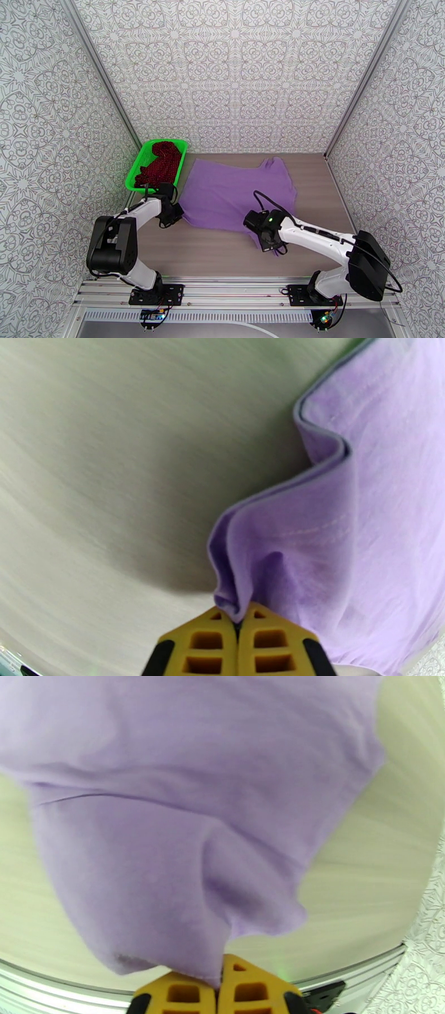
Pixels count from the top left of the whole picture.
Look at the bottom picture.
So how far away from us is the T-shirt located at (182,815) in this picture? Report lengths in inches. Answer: 5.5 inches.
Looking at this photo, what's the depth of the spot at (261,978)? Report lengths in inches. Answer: 2.7 inches.
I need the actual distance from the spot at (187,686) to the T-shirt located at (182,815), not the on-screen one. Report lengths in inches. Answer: 3.2 inches.
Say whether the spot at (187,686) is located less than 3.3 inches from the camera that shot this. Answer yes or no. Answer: No.
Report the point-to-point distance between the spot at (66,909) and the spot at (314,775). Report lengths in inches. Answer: 7.7 inches.
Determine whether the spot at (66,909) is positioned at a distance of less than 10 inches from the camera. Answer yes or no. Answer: Yes.
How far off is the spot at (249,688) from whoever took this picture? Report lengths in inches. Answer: 4.9 inches.
